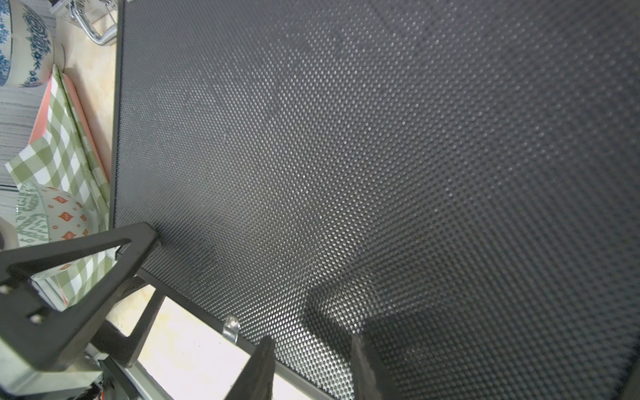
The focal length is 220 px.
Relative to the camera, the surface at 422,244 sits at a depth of 7.9 centimetres.
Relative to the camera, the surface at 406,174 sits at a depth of 8.0 centimetres.
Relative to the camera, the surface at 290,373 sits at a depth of 10.8 centimetres.
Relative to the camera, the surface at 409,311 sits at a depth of 8.2 centimetres.
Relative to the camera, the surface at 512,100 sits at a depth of 6.6 centimetres.
